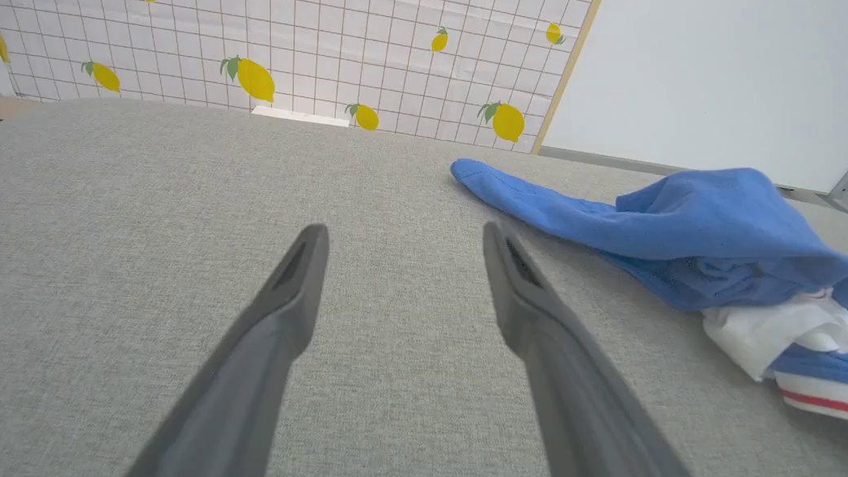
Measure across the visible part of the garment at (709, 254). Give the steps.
True size ≈ 10.6 cm
Edges: (675, 307), (763, 174)
Size in pixels = sqrt((763 - 675)^2 + (307 - 174)^2) = 159 px
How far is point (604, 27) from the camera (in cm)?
82.5
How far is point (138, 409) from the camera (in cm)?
16.3
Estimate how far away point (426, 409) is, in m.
0.179
